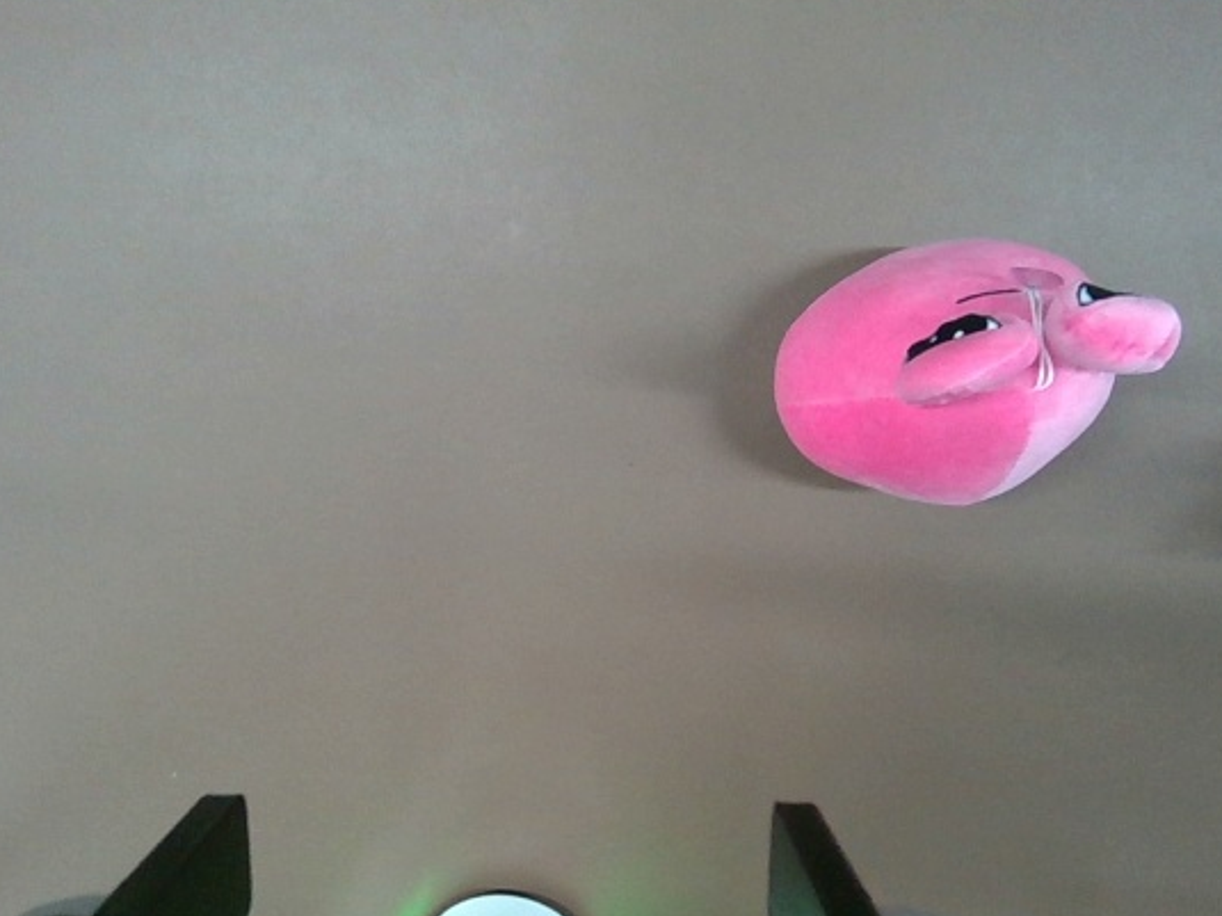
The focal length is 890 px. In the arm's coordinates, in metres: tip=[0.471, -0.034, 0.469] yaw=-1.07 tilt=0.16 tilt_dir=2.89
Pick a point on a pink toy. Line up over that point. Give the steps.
Pink toy: at (958, 359)
Spot straight below the gripper: (621, 483)
Error right in the picture ≈ 0.158 m
Error up in the picture ≈ 0.084 m
Picture right, in the arm's axes = (cos(yaw), sin(yaw)) = (cos(-1.07), sin(-1.07)) = (0.480, -0.877)
Picture up, in the arm's axes = (-sin(yaw), cos(yaw)) = (0.877, 0.480)
Move = error right * picture right + error up * picture up = 0.158 * (0.480, -0.877) + 0.084 * (0.877, 0.480) = (0.150, -0.098) m
New position = tip + move = (0.471, -0.034) + (0.150, -0.098) = (0.621, -0.132) m
Length of the move = sqrt(0.150^2 + (-0.098)^2) = 0.179 m
Lined up already (within 0.02 m)? 0.179 >= 0.02, so no
